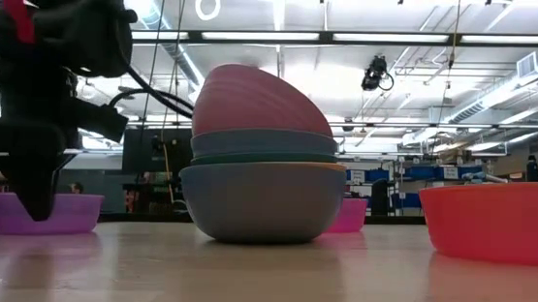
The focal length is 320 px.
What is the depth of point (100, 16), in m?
0.28
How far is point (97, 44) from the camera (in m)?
0.28
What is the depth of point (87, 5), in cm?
27.3
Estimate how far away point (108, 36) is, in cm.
29.1
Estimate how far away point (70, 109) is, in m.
0.32
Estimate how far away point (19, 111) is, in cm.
30.4
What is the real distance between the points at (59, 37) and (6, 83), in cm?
7.8
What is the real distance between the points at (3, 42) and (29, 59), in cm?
2.7
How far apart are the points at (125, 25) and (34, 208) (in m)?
0.21
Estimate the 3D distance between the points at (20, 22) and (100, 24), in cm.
8.5
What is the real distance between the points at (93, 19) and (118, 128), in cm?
11.2
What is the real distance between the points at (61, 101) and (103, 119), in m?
0.04
